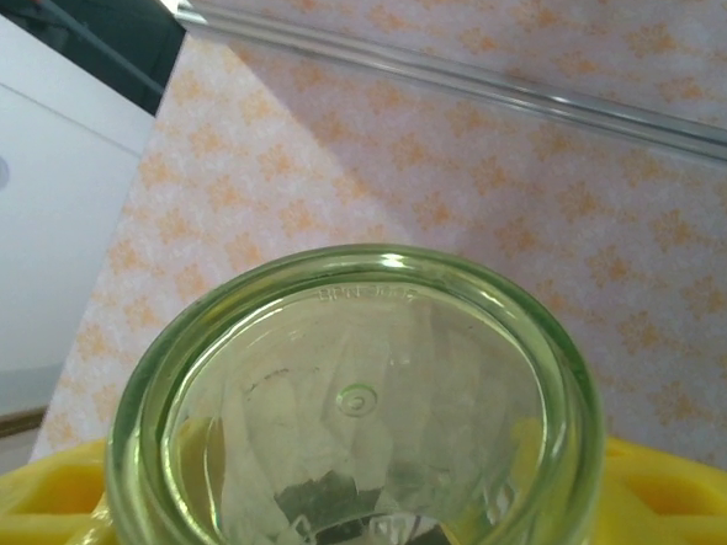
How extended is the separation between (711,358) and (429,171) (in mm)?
437

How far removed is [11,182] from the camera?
5.617 ft

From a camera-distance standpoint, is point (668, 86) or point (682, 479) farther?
point (668, 86)

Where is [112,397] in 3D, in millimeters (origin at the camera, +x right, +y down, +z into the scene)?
(-380, 191, 740)

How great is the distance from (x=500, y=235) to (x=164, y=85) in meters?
2.457

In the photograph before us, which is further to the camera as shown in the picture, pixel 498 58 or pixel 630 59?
pixel 498 58

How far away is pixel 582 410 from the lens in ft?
0.235

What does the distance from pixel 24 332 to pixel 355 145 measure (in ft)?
6.003

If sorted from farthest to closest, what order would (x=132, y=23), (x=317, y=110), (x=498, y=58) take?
(x=132, y=23) → (x=317, y=110) → (x=498, y=58)

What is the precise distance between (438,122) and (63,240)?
1.853m

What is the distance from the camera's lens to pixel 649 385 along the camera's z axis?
1.977 ft

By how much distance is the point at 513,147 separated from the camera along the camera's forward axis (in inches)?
25.92

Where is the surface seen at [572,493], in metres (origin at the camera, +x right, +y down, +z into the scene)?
(0.029, 0.031, 0.067)

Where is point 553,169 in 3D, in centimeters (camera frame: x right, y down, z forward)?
(26.0, -14.1, 64.6)

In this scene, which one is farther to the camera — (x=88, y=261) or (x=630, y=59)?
(x=88, y=261)

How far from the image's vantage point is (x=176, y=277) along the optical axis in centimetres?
73.6

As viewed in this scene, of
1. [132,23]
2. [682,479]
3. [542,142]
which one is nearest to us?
[682,479]

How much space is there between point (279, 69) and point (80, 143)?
1601 mm

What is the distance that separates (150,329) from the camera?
29.02 inches

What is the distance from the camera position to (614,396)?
609 millimetres

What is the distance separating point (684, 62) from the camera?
19.52 inches

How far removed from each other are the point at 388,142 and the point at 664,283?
0.416m

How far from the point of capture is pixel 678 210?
613 mm
